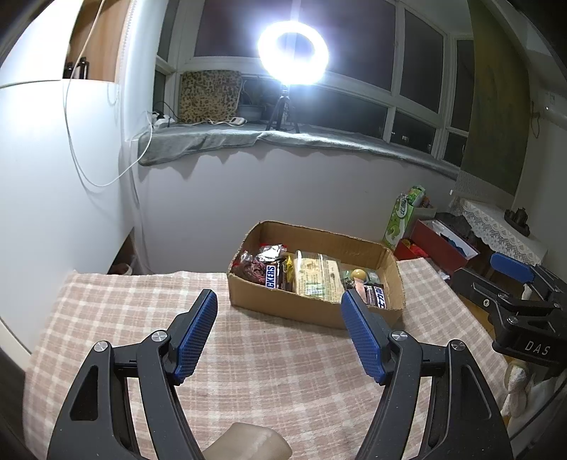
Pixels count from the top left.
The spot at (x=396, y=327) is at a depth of 12 in.
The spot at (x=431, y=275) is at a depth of 16 in.
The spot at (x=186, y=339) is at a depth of 3 in.
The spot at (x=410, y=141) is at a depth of 61 in.
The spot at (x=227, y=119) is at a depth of 44 in.
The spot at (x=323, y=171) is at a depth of 30 in.
